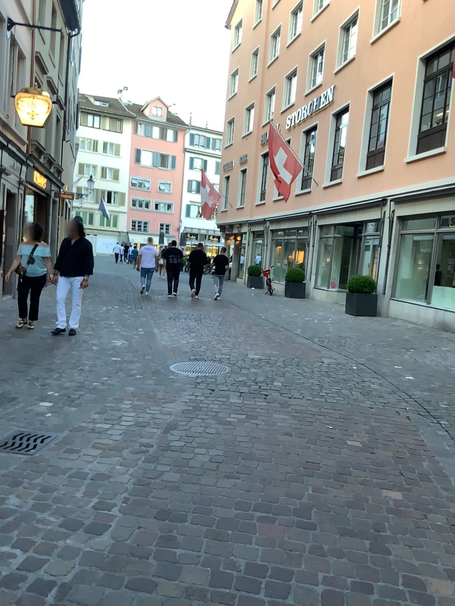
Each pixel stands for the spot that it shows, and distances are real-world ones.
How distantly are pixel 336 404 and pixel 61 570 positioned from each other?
312 cm

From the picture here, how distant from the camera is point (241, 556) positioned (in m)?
2.13

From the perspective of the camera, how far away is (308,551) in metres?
2.20

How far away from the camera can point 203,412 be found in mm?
4094

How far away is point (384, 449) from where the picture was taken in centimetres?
358

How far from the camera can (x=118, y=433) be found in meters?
3.47

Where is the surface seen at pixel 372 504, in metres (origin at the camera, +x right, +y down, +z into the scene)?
(0.78, 1.12, 2.72)

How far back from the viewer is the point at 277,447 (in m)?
3.43

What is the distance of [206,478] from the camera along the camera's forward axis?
2.86m

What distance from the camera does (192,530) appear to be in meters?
2.30

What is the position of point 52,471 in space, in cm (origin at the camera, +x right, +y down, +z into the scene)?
(-96, 97, 280)

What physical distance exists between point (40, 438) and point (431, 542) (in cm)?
235

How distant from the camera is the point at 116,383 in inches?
185

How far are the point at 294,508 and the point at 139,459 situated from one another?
0.99 meters

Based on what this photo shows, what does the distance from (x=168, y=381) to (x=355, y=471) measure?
227 cm

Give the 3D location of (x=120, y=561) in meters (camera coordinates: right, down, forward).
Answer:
(-0.43, 1.07, 2.04)
